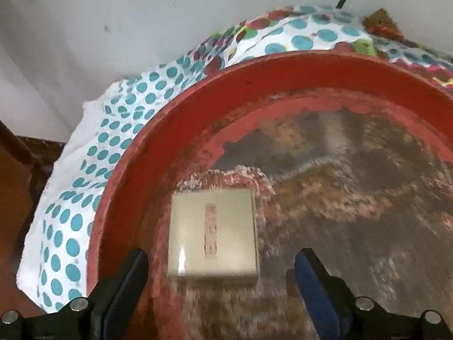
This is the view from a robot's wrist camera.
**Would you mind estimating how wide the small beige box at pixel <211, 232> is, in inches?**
It's about 1.7 in across.

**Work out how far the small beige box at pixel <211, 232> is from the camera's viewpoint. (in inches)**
Maybe 4.8 in.

